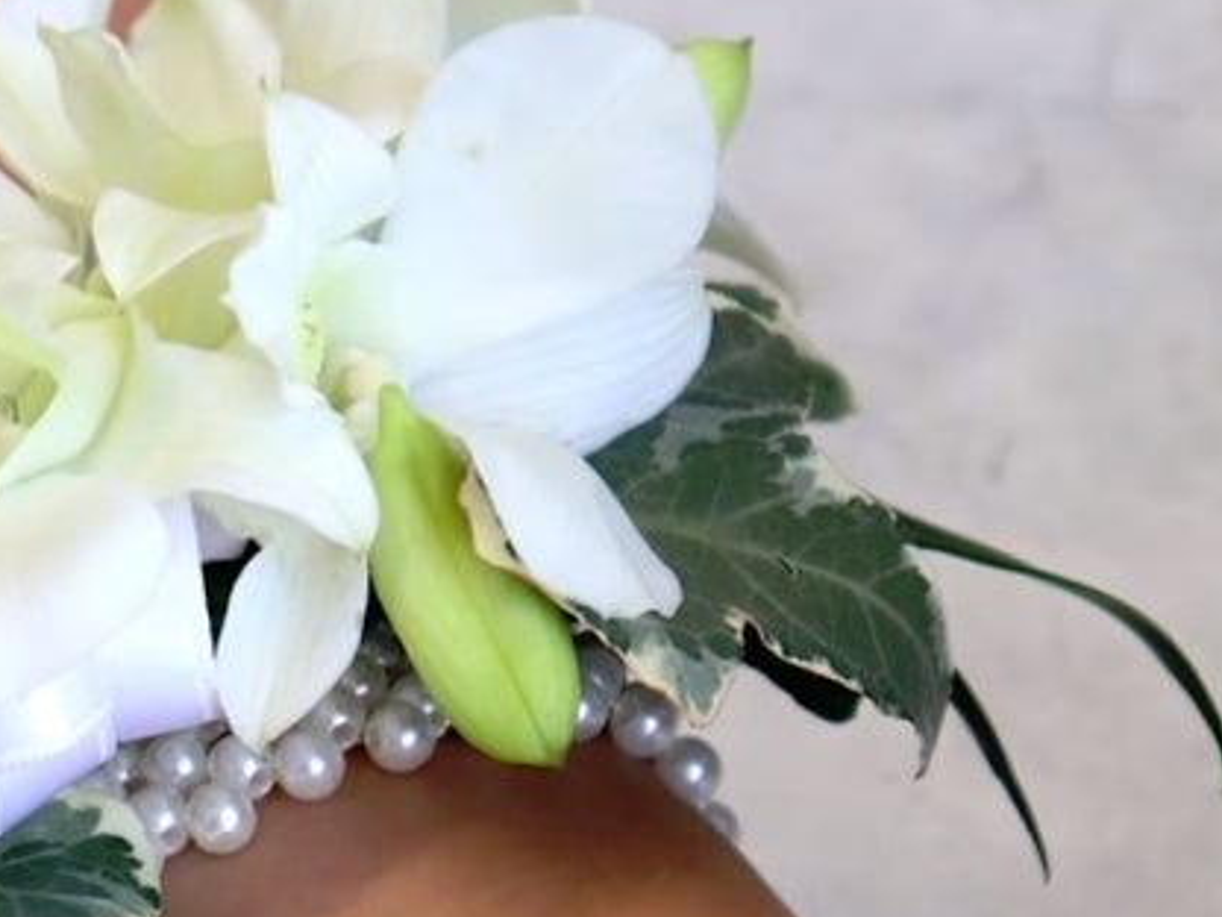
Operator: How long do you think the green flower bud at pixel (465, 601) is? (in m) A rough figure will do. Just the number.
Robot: 0.03
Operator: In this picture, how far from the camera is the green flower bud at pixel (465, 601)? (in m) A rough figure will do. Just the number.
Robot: 0.34
